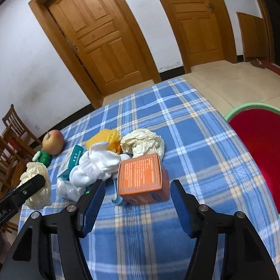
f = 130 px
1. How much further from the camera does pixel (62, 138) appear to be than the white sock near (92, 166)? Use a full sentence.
The extra depth of pixel (62, 138) over the white sock near (92, 166) is 16.0 cm.
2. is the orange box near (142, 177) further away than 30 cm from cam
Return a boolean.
false
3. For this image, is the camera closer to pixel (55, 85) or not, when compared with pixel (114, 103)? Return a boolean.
false
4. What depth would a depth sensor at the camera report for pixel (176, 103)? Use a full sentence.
The range from the camera to pixel (176, 103) is 27.2 cm.
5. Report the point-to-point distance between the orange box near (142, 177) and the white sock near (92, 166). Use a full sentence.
The white sock near (92, 166) lies at a distance from the orange box near (142, 177) of about 7.3 cm.
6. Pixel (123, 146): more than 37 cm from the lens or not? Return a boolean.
false
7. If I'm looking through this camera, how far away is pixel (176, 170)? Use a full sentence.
The estimated depth of pixel (176, 170) from the camera is 17.2 cm.
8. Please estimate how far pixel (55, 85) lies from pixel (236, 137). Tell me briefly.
Straight-line distance, pixel (55, 85) to pixel (236, 137): 192.5 cm.
